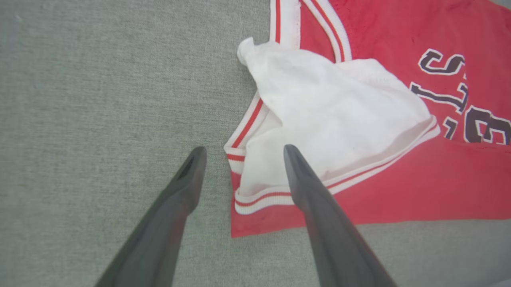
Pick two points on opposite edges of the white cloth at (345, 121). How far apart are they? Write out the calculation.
Real size ≈ 12.8 cm
Endpoints: (263, 120), (436, 123)
Size in the image = √((436 − 263)² + (123 − 120)²) = 173 px
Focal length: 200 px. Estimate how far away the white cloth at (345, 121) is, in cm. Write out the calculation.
Distance from the camera = focal length × real size / size in the image = 200 × 12.8 / 173 = 14.8 cm
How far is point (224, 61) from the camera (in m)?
0.140
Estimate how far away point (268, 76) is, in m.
0.125
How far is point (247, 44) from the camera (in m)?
0.130
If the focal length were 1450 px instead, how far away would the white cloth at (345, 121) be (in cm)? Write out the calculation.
Distance from the camera = focal length × real size / size in the image = 1450 × 12.8 / 173 = 107.3 cm
